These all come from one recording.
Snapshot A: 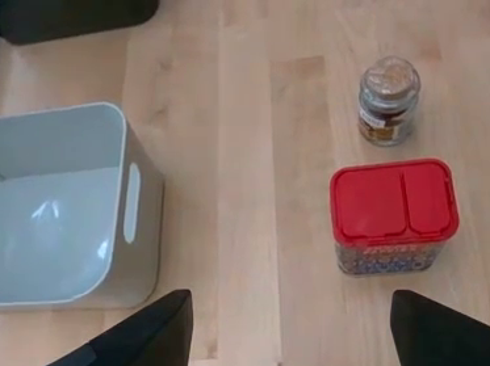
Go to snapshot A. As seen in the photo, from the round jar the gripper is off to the left.
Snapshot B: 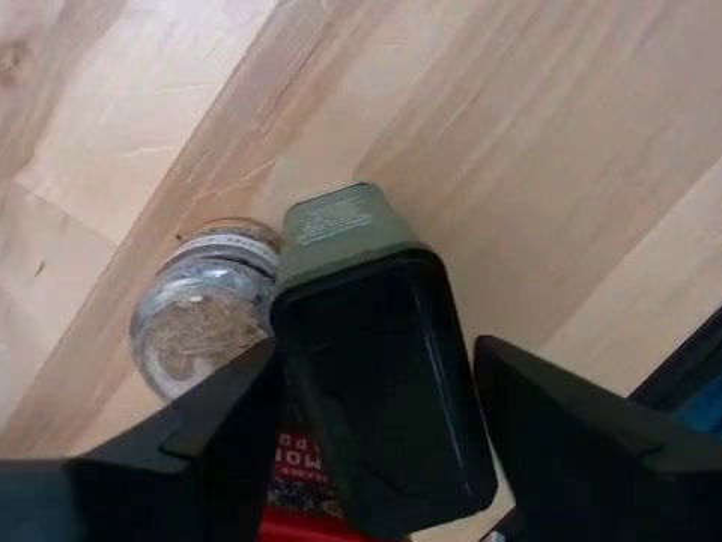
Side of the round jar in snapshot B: left.
